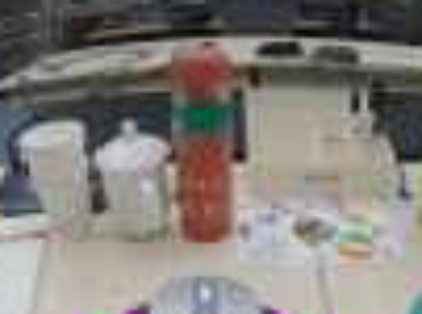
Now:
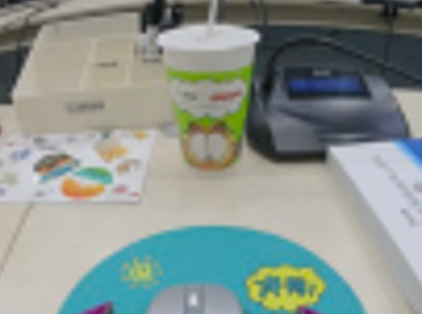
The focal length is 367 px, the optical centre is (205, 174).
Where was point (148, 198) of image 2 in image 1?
[412, 257]
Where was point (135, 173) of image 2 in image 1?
[390, 237]
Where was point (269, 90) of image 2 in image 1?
out of view
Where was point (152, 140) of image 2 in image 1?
[380, 208]
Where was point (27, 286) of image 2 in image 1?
out of view
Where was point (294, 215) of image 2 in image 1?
out of view
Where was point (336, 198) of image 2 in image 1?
out of view
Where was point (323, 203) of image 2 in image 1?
out of view
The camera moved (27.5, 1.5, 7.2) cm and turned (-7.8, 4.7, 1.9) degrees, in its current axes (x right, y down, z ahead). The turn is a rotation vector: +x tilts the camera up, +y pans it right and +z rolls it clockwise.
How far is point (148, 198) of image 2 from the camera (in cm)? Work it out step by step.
Same point in image 1: (412, 257)
Lens distortion: too large to triangulate
Depth by eye ≈ 34.6 cm
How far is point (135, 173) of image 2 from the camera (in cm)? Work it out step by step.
Same point in image 1: (390, 237)
Lens distortion: too large to triangulate
Depth by eye ≈ 37.8 cm
